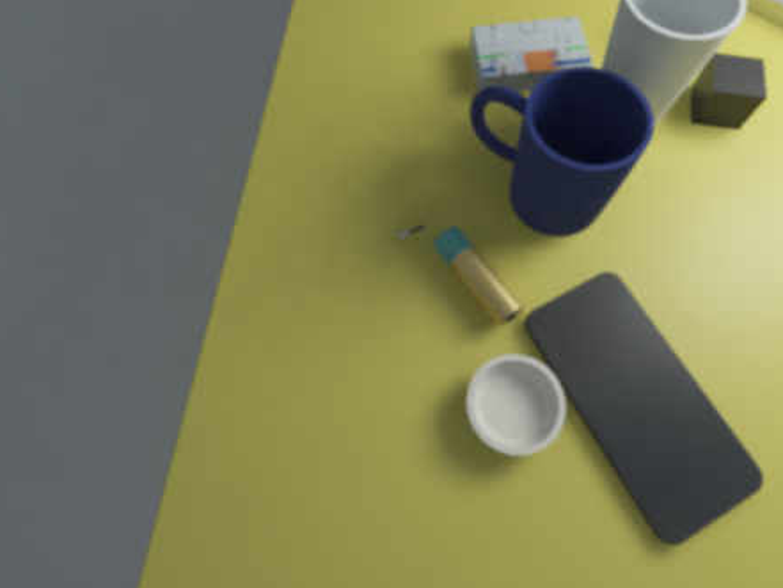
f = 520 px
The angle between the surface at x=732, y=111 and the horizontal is 90°.
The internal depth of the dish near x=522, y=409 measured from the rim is 13mm.
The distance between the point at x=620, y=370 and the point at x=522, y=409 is 65mm.
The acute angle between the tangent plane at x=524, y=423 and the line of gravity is 89°.
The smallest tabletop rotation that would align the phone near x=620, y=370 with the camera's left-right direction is 63°.
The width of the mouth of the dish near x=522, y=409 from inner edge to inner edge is 50mm.
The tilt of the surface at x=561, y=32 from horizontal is 0°.
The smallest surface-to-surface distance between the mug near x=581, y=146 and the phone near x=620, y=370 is 33mm.
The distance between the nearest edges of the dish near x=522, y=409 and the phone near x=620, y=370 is 7mm.
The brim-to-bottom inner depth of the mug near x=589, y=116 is 85mm.
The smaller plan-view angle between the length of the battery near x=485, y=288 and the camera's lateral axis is 55°.
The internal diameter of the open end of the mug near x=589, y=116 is 66mm.
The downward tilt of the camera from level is 70°.
